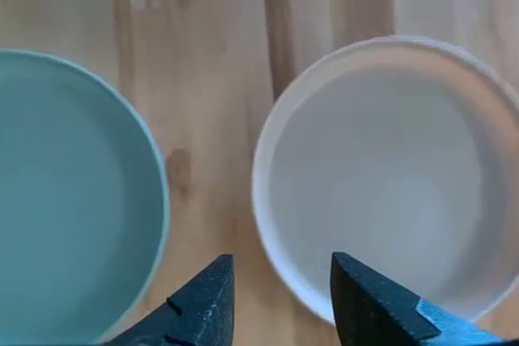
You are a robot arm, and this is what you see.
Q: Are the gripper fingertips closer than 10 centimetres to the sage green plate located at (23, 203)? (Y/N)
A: N
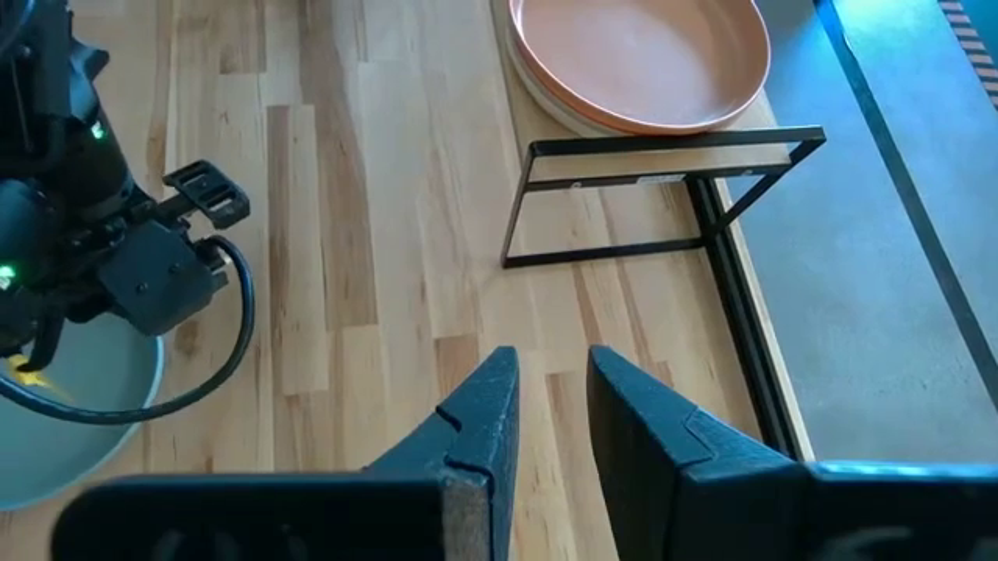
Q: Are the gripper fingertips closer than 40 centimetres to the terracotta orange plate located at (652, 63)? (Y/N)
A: Y
